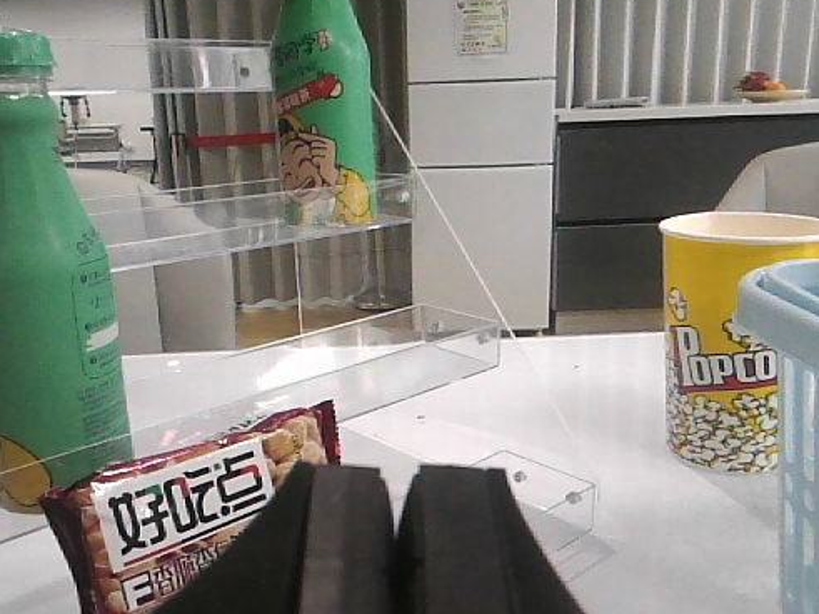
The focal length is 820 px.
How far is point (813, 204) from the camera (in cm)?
166.5
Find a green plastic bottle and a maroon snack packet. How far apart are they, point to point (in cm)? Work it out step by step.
Green plastic bottle: at (29, 262), depth ≈ 34.3 cm
Maroon snack packet: at (149, 521), depth ≈ 34.8 cm
Gap across the image ≈ 11.9 cm
Depth gap = 34.8 - 34.3 = 0.5 cm
Straight-line distance = √(gap across the image² + depth gap²) = √(11.9² + 0.5²) = 11.9 cm
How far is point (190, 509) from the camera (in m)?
0.359
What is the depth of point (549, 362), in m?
0.865
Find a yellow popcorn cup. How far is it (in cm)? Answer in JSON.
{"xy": [719, 371], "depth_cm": 58.2}
